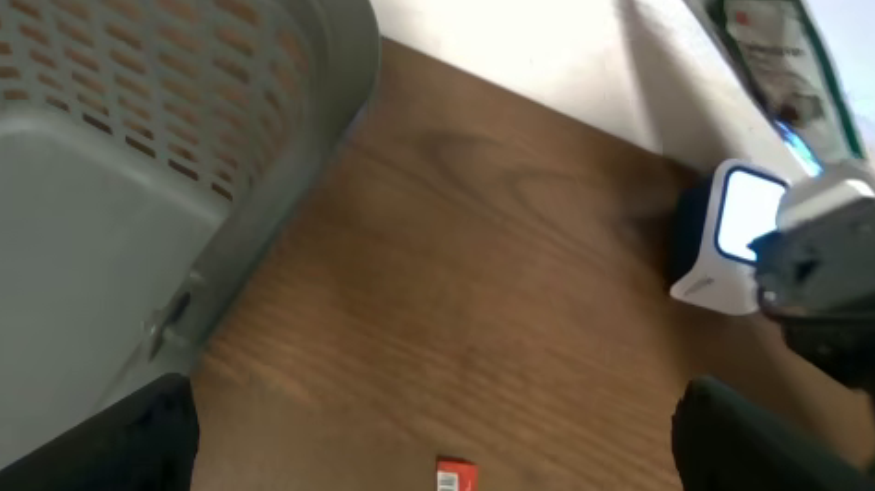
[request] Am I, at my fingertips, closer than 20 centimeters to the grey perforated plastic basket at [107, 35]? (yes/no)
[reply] no
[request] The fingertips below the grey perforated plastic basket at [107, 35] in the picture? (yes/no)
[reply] yes
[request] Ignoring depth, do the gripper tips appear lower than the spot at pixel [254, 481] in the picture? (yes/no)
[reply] no
